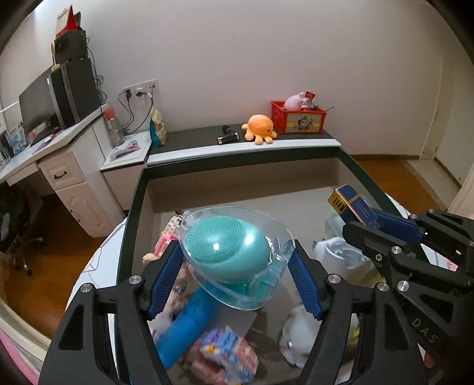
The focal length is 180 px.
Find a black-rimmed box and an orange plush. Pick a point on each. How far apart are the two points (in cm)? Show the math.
Black-rimmed box: pixel (135, 213), depth ~ 16.4 cm
Orange plush: pixel (261, 129), depth ~ 93.5 cm
Gap across the image ~ 45.0 cm
Depth gap = 93.5 - 16.4 = 77.1 cm
Total distance = sqrt(gap across the image**2 + depth gap**2) = sqrt(45.0**2 + 77.1**2) = 89.3 cm
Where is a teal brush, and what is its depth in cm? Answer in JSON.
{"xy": [228, 249], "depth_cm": 8.8}
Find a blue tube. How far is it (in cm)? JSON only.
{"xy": [187, 326], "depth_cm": 8.8}
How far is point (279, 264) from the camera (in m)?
0.094
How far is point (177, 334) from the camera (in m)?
0.082
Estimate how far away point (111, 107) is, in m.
0.866
